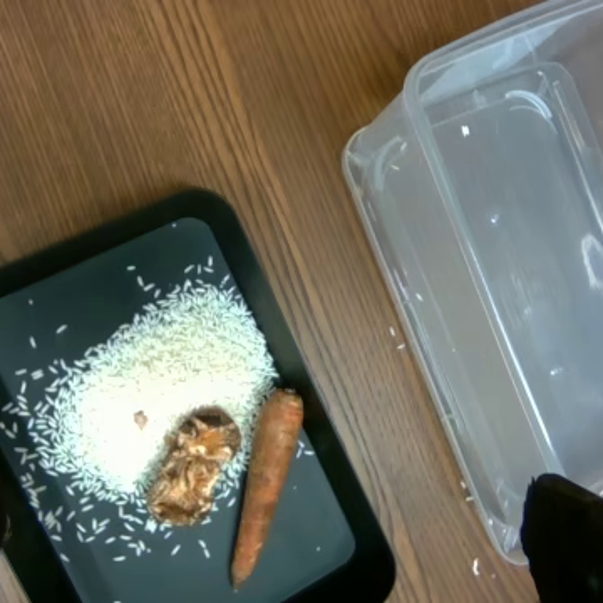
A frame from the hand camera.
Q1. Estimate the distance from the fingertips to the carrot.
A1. 0.233 metres

